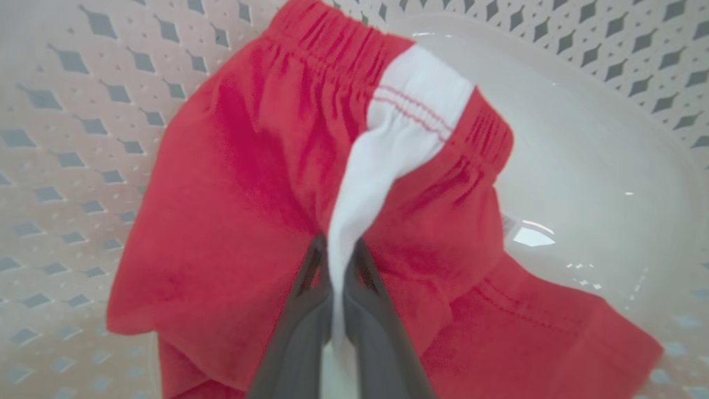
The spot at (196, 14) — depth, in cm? 10.3 cm
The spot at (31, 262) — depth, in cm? 10.3 cm
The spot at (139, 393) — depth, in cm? 14.7 cm
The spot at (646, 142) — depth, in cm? 13.8 cm
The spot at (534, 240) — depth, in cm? 16.3 cm
